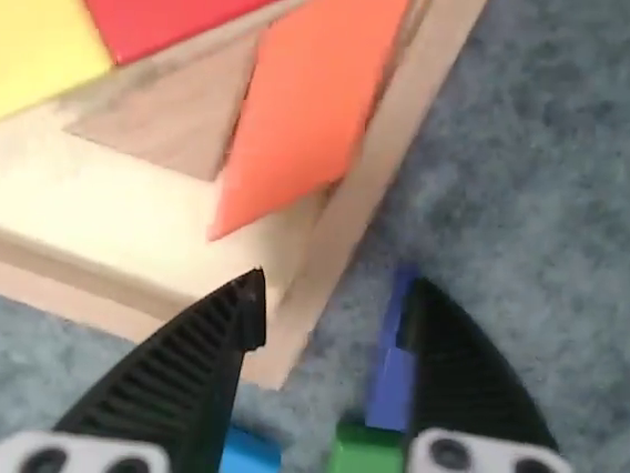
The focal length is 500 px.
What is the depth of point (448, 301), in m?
0.112
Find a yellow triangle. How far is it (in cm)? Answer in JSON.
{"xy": [4, 40], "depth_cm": 9.9}
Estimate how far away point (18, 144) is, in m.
0.116
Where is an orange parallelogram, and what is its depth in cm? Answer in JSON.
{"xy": [316, 106], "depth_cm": 10.5}
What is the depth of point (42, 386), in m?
0.146
